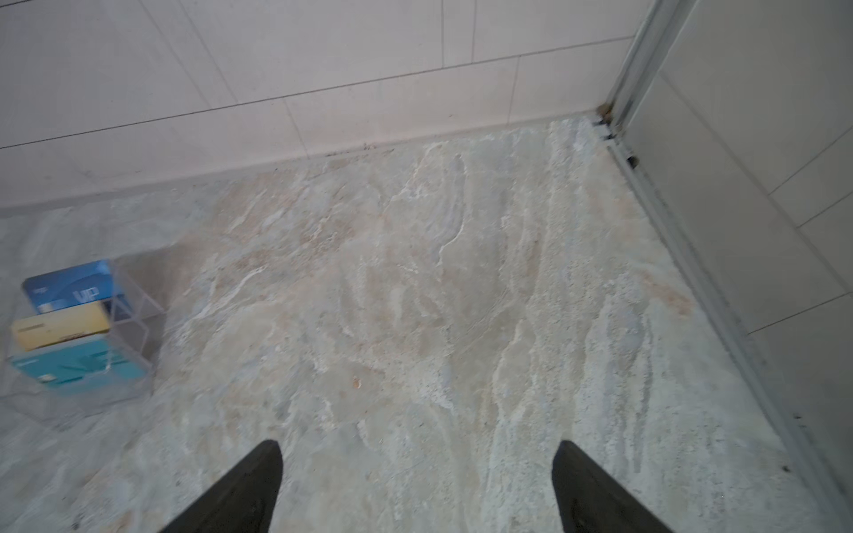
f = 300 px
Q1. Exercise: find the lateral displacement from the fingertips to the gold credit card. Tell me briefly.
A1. Looks like 0.338 m left.

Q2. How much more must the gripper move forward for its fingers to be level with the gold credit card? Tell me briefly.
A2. Around 0.184 m forward.

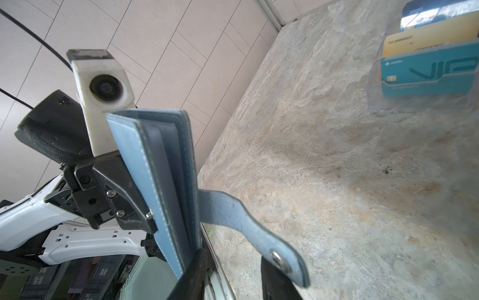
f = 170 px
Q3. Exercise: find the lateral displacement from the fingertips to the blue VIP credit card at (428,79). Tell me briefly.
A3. Looks like 0.263 m right.

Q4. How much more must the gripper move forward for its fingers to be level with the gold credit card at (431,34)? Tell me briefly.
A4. Around 0.198 m forward.

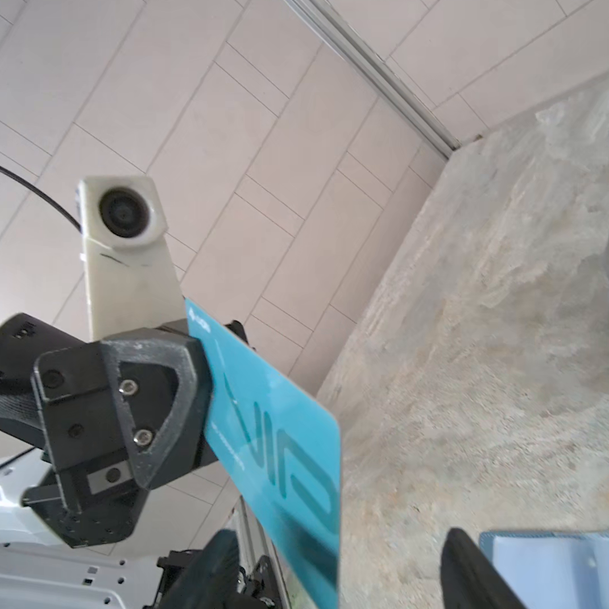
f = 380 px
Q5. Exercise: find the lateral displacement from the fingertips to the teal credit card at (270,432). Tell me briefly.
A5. Looks like 0.014 m left.

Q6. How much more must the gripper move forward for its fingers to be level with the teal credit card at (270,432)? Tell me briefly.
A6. Around 0.014 m forward.

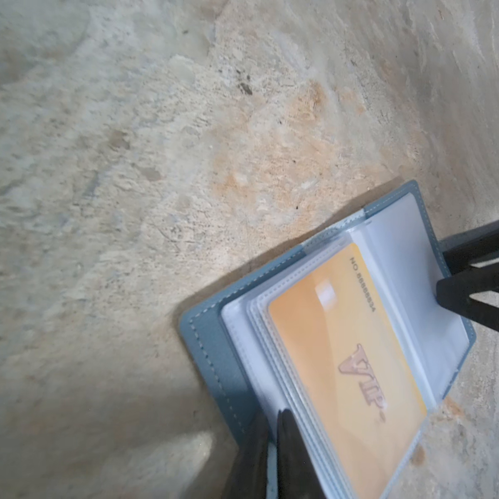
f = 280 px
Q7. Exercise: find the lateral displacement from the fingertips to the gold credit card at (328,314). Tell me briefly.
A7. Looks like 0.024 m right.

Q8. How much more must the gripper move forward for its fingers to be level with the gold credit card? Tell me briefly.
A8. Around 0.029 m forward.

